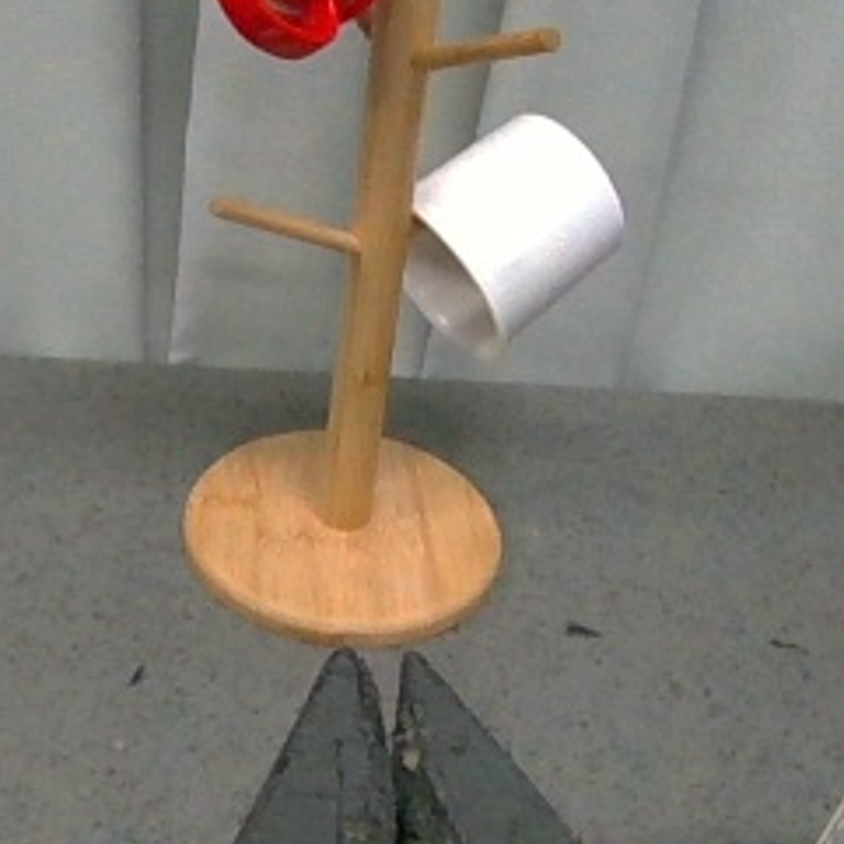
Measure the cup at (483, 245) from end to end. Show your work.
Real size: about 9.2 cm
Edge pixels: (417, 306), (588, 151)
Size in the image = sqrt((588 - 417)^2 + (306 - 151)^2) = 231 px
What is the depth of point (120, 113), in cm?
62.4
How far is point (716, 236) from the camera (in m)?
0.67
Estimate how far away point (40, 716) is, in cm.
48.9
